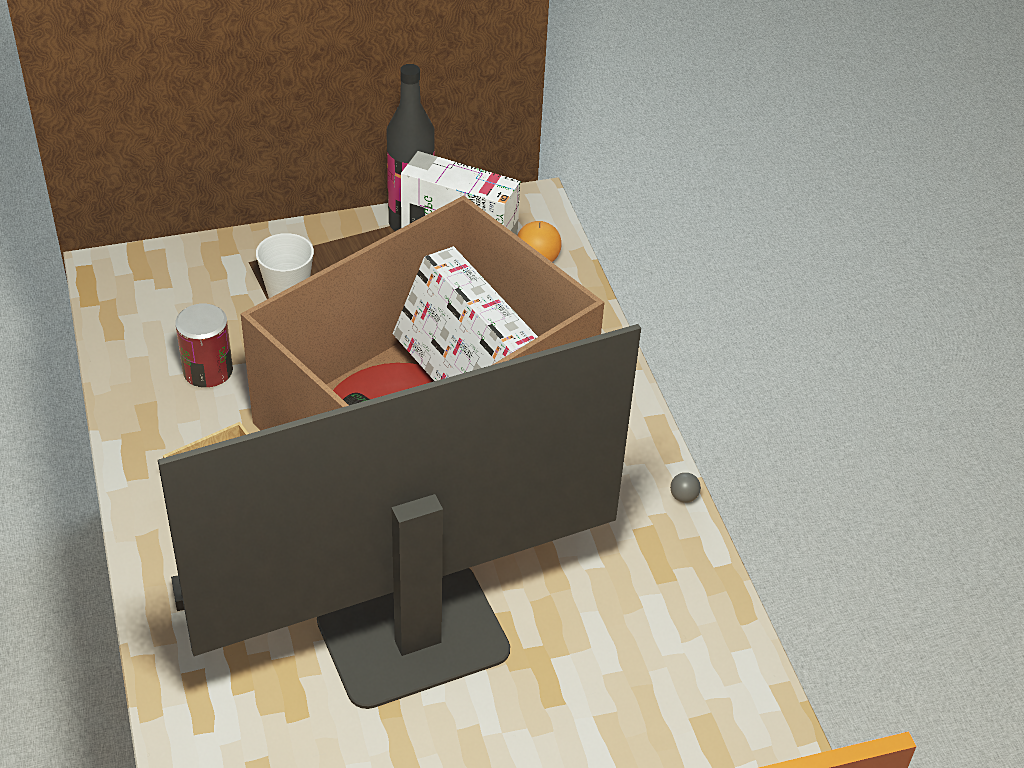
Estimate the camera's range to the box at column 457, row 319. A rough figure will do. 2.3 metres
